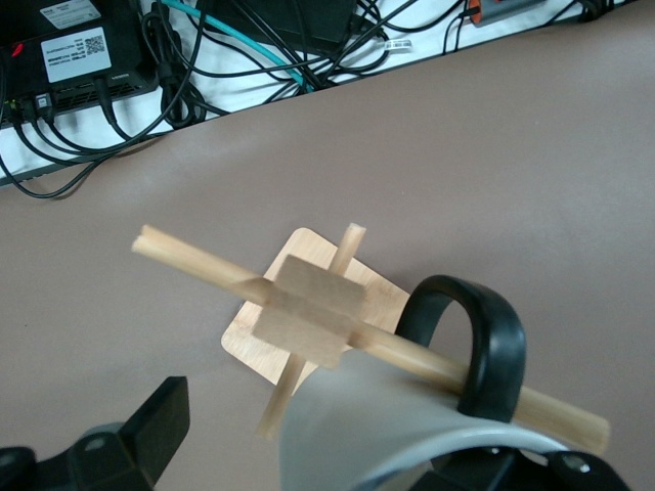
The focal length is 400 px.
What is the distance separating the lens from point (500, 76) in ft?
1.58

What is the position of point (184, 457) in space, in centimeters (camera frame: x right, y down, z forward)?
(-15.9, 22.7, 42.9)

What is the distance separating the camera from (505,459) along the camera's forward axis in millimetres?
98

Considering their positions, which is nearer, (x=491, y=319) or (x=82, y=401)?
(x=491, y=319)

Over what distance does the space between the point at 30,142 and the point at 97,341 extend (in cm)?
24.4

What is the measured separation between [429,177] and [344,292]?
35.3 centimetres

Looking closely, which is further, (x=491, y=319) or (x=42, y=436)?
(x=42, y=436)

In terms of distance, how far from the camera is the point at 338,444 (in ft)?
0.41

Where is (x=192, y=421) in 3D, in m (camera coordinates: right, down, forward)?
(-0.152, 0.189, 0.433)

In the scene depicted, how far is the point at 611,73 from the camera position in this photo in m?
0.48

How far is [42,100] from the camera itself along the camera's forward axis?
0.46 m

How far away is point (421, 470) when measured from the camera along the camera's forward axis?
106 millimetres

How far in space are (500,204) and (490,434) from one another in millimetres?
403

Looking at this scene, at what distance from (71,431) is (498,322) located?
49.4 cm

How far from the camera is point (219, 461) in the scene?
428 mm

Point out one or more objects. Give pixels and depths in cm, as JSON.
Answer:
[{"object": "cup", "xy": [379, 430], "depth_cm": 12.0}]

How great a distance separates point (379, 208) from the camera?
46.1 cm
